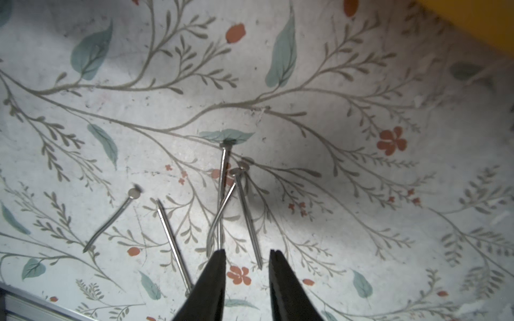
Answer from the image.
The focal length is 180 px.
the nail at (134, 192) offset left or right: 2.8 in to the left.
